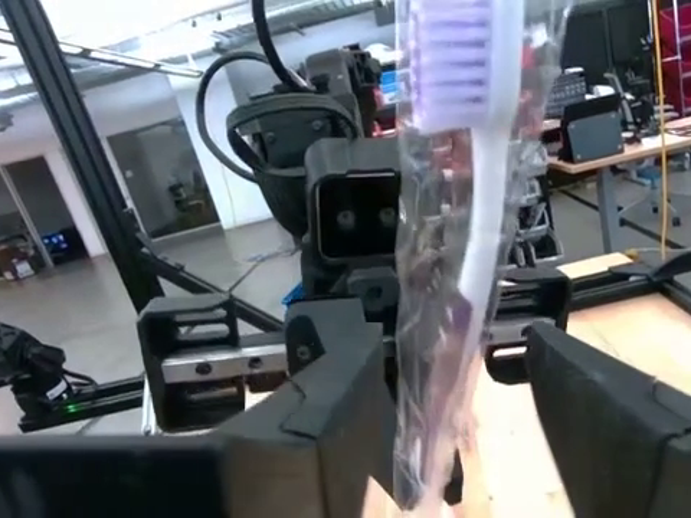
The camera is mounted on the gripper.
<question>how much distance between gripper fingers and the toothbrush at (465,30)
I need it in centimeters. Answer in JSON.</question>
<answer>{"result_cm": 7}</answer>
